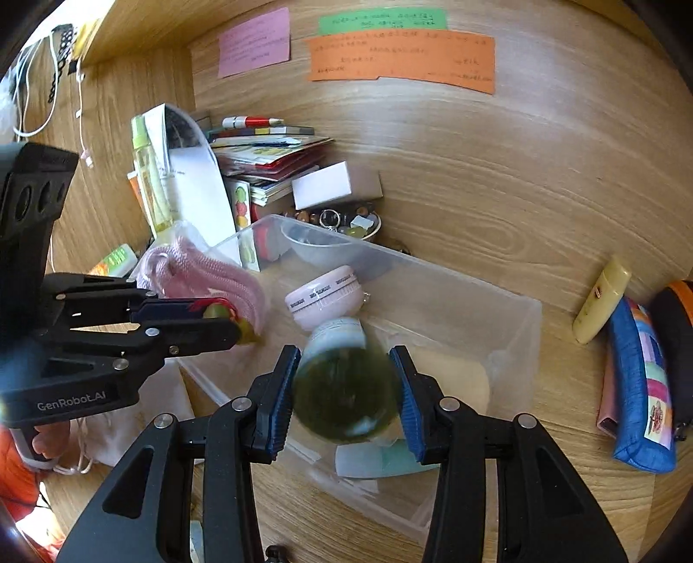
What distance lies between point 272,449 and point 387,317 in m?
0.188

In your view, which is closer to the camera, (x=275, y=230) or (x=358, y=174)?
(x=358, y=174)

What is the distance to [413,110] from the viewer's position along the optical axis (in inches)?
8.80

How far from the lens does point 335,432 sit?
0.293 ft

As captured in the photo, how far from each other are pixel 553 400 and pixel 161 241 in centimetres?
34.6

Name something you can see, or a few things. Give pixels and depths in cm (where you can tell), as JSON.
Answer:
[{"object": "green spray bottle", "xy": [344, 381], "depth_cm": 9.2}, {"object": "pink round jar", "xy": [325, 295], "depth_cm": 19.0}, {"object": "clear plastic bin", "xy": [516, 329]}, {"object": "yellow tube", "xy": [600, 303]}]

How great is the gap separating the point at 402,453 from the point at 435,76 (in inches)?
12.38

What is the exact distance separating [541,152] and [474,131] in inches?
2.80

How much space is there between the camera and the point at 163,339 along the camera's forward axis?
0.330ft

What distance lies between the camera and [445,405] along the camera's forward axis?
0.247ft

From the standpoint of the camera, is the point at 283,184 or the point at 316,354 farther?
the point at 283,184

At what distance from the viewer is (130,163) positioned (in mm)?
294

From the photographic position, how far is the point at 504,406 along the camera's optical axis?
0.403ft

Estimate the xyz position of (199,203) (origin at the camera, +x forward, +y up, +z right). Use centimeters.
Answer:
(28.6, 10.5, -17.7)

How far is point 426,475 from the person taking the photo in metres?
0.137

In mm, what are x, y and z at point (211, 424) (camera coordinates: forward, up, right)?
(66, -41, -39)

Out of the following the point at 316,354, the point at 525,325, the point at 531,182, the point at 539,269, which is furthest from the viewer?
the point at 539,269

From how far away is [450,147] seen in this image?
229mm
